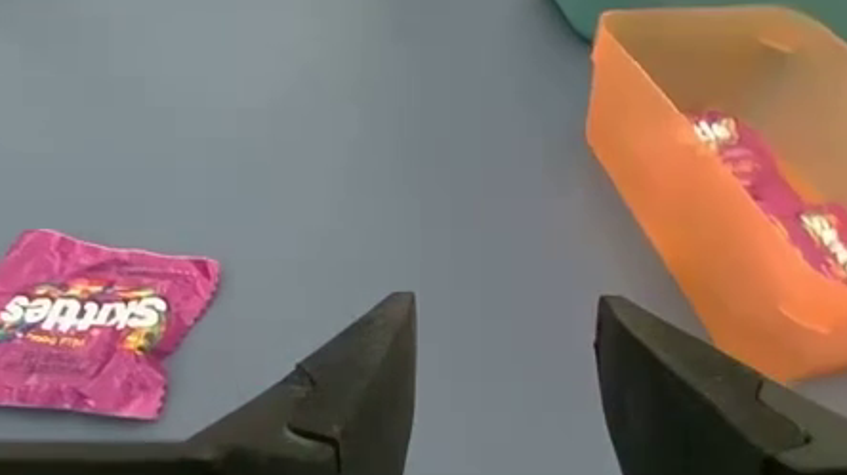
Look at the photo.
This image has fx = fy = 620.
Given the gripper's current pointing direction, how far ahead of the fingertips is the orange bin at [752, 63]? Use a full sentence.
Depth-wise, along the approach, the orange bin at [752, 63] lies in front of the fingers by 258 mm.
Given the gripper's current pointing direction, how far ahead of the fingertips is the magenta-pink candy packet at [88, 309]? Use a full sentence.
Depth-wise, along the approach, the magenta-pink candy packet at [88, 309] lies in front of the fingers by 101 mm.
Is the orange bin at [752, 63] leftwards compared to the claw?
nope
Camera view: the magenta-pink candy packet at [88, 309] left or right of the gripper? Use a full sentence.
With the gripper as reference, the magenta-pink candy packet at [88, 309] sits to the left.
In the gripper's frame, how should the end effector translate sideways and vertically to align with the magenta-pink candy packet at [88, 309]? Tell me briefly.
Shift 144 mm to the left and 58 mm down.
